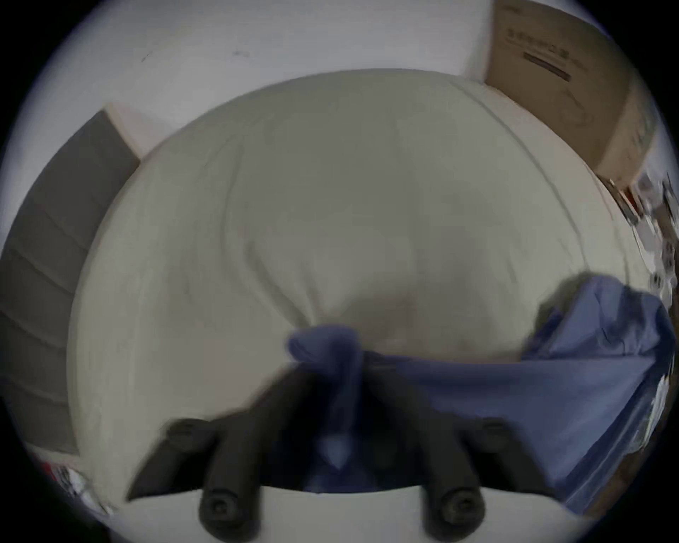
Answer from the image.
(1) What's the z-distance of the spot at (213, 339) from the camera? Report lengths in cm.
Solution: 12.1 cm from the camera.
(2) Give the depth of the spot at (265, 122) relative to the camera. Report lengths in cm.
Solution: 26.9 cm, roughly.
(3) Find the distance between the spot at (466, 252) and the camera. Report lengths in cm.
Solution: I'd estimate 12.5 cm.
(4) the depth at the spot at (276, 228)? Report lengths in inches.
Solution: Looks like 6.1 in.
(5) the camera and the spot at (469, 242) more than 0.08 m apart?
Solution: yes
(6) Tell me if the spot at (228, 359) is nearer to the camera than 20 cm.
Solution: yes
